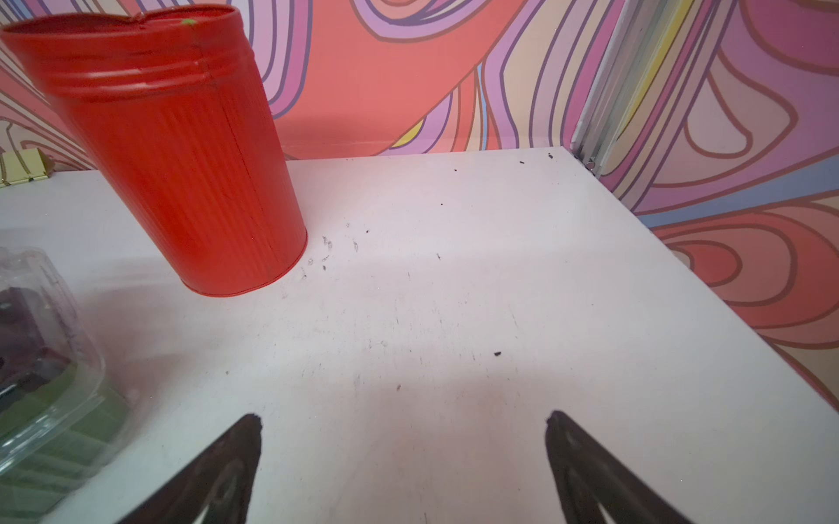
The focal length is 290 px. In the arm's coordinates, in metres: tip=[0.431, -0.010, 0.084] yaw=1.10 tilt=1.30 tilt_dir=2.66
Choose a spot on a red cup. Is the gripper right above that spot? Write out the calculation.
Red cup: pixel (150, 81)
Spot straight below the gripper: (404, 488)
Gap right in the picture ~ -0.124 m
Gap up in the picture ~ 0.120 m
Picture right, in the arm's axes = (cos(yaw), sin(yaw)) = (cos(1.10), sin(1.10)) = (0.454, 0.891)
Picture up, in the arm's axes = (-sin(yaw), cos(yaw)) = (-0.891, 0.454)
Move = gap right * picture right + gap up * picture up = -0.124 * (0.454, 0.891) + 0.120 * (-0.891, 0.454) = (-0.163, -0.056) m
New position = tip + move = (0.431, -0.010) + (-0.163, -0.056) = (0.268, -0.066) m
Length of the move = sqrt((-0.163)**2 + (-0.056)**2) = 0.172 m
Lined up (within 0.02 m)? 0.172 >= 0.02, so no
